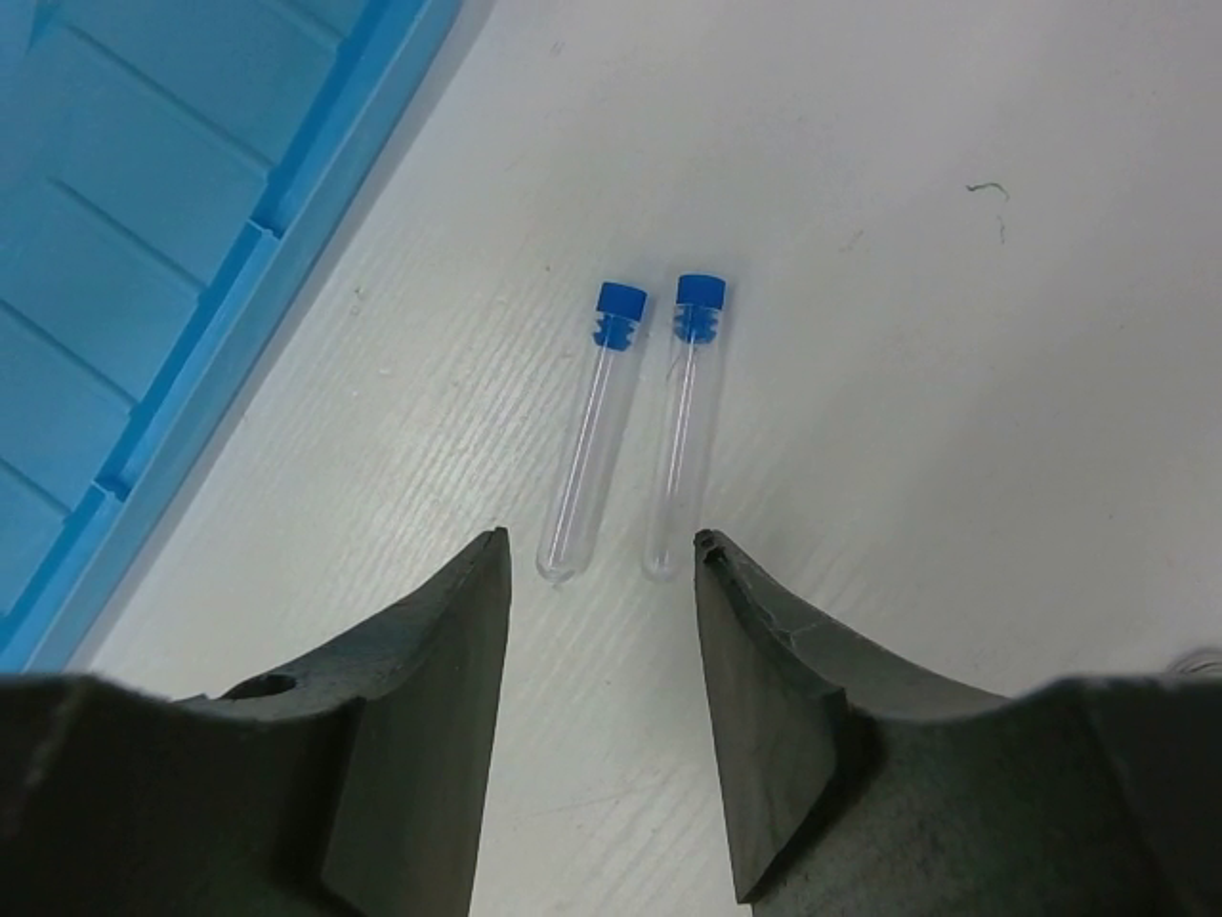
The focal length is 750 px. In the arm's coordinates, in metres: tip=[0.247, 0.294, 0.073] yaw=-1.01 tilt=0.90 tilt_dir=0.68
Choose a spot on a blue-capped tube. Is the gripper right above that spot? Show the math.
Blue-capped tube: at (569, 530)
Where the gripper would land: (635, 520)
Error right in the image ≈ -0.019 m
Error up in the image ≈ -0.004 m
Image right, in the arm's axes = (cos(yaw), sin(yaw)) = (cos(-1.01), sin(-1.01)) = (0.532, -0.847)
Image up, in the arm's axes = (-sin(yaw), cos(yaw)) = (0.847, 0.532)
Move = error right × image right + error up × image up = -0.019 × (0.532, -0.847) + (-0.004) × (0.847, 0.532) = (-0.013, 0.014) m
New position = tip + move = (0.247, 0.294) + (-0.013, 0.014) = (0.234, 0.308) m
Length of the move = √((-0.013)² + 0.014²) = 0.019 m
Lined up (within 0.02 m)? 0.019 < 0.02, so yes
